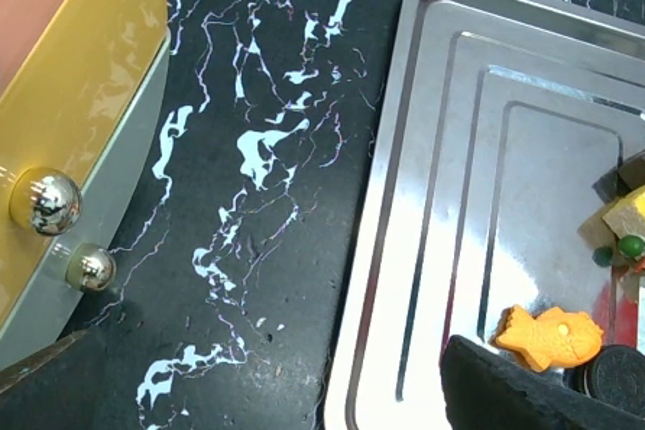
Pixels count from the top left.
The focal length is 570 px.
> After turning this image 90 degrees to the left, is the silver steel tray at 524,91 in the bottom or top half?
top
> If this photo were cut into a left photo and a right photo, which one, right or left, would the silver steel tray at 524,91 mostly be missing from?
left
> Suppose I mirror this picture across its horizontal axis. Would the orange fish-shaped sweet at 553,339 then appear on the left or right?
right
